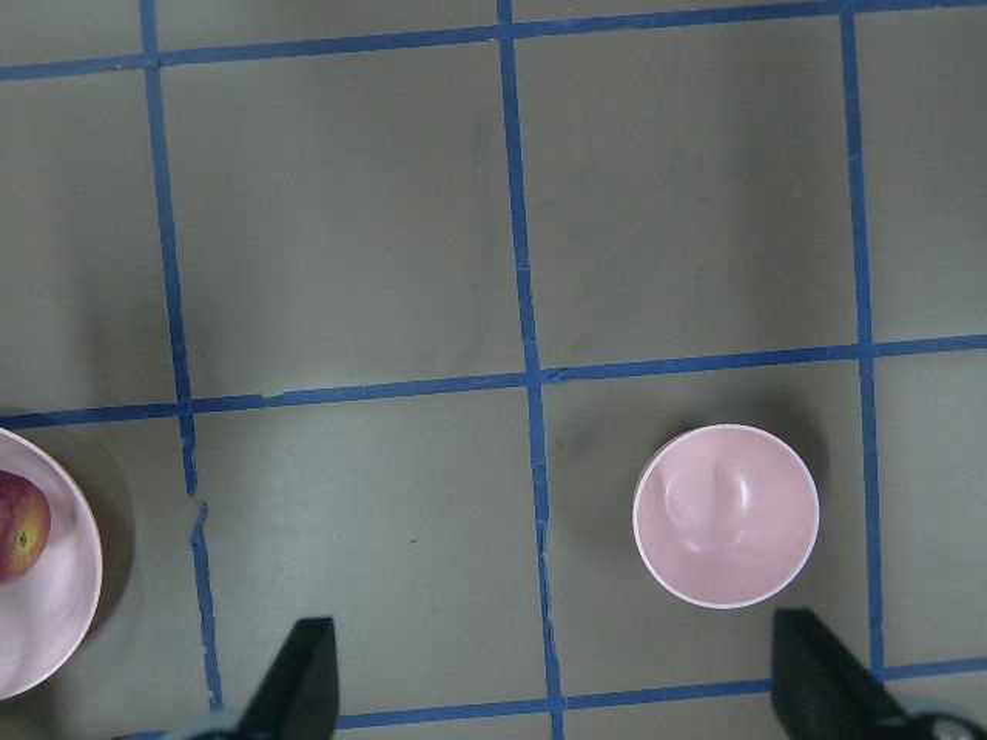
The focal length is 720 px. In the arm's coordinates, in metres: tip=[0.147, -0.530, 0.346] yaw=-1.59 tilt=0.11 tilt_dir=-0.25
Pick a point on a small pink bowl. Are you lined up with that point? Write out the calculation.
Small pink bowl: at (725, 500)
Where the gripper would land: (506, 454)
Offset right in the image ≈ 0.155 m
Offset up in the image ≈ -0.036 m
Image right, in the arm's axes = (cos(yaw), sin(yaw)) = (cos(-1.59), sin(-1.59)) = (-0.019, -1.000)
Image up, in the arm's axes = (-sin(yaw), cos(yaw)) = (1.000, -0.019)
Move = offset right · image right + offset up · image up = 0.155 · (-0.019, -1.000) + (-0.036) · (1.000, -0.019) = (-0.039, -0.154) m
Goal = tip + move = (0.147, -0.530) + (-0.039, -0.154) = (0.108, -0.684) m
Length of the move = √((-0.039)² + (-0.154)²) = 0.159 m
Lined up (within 0.02 m)? 0.159 ≥ 0.02, so no
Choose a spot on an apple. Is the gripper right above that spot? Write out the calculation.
Apple: at (25, 512)
Where the gripper would land: (506, 454)
Offset right in the image ≈ -0.309 m
Offset up in the image ≈ -0.026 m
Image right, in the arm's axes = (cos(yaw), sin(yaw)) = (cos(-1.59), sin(-1.59)) = (-0.019, -1.000)
Image up, in the arm's axes = (-sin(yaw), cos(yaw)) = (1.000, -0.019)
Move = offset right · image right + offset up · image up = -0.309 · (-0.019, -1.000) + (-0.026) · (1.000, -0.019) = (-0.020, 0.309) m
Goal = tip + move = (0.147, -0.530) + (-0.020, 0.309) = (0.127, -0.221) m
Length of the move = √((-0.020)² + 0.309²) = 0.310 m
Lined up (within 0.02 m)? 0.310 ≥ 0.02, so no
